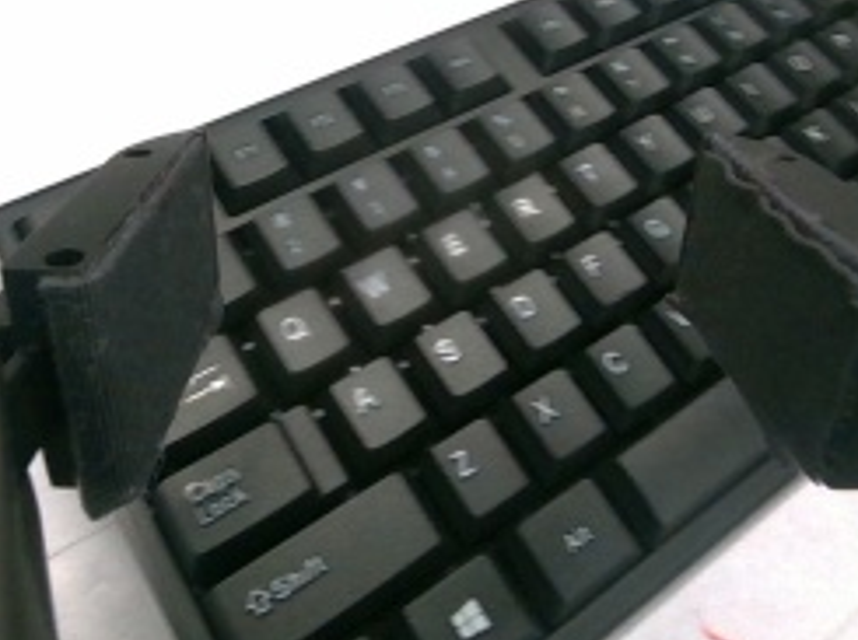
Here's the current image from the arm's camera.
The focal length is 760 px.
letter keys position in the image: column 464, row 211
